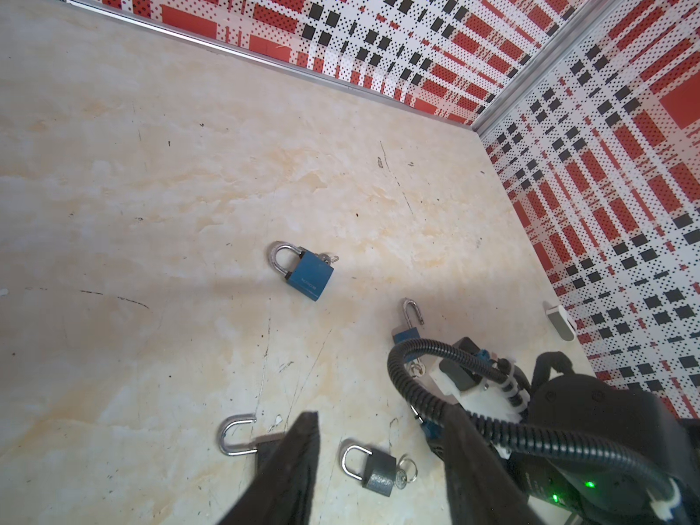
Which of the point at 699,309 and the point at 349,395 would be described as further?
the point at 699,309

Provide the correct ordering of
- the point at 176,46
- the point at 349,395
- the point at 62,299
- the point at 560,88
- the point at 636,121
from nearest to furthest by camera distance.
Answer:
the point at 62,299
the point at 349,395
the point at 176,46
the point at 636,121
the point at 560,88

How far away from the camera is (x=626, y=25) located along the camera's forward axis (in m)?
0.52

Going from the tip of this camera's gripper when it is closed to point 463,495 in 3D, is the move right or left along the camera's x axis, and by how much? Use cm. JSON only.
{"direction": "right", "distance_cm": 1.9}

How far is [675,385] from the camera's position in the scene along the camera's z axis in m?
0.49

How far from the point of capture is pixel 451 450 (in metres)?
0.08

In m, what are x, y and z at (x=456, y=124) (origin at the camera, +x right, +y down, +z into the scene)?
(0.281, -0.338, 0.742)

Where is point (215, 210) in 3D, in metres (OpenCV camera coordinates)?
(-0.145, -0.053, 0.340)

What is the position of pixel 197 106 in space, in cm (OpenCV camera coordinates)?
(-18.5, -18.0, 38.5)

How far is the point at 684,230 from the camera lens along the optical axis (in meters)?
0.47

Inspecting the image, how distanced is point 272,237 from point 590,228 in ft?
2.17

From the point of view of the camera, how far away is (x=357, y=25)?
51.5 cm

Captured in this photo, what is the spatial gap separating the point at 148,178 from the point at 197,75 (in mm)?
168

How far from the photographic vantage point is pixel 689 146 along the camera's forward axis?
457mm

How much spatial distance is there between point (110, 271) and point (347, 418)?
250 mm

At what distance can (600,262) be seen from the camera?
0.58 meters

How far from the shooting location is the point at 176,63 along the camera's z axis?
0.40m

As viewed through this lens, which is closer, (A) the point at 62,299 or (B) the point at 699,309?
(A) the point at 62,299

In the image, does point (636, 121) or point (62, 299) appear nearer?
point (62, 299)

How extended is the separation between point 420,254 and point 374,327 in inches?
5.86

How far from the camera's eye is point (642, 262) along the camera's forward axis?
52.4 cm

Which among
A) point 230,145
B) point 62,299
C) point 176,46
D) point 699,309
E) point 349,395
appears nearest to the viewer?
point 62,299

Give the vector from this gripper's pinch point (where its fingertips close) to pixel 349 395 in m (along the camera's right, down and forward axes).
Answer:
(-0.008, 0.083, 0.226)

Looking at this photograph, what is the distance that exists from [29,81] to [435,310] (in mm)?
496

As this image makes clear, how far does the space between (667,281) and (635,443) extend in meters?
0.57

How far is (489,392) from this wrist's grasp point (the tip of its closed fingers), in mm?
191

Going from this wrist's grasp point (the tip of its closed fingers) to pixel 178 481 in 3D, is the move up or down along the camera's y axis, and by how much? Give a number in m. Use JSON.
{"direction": "down", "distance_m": 0.104}
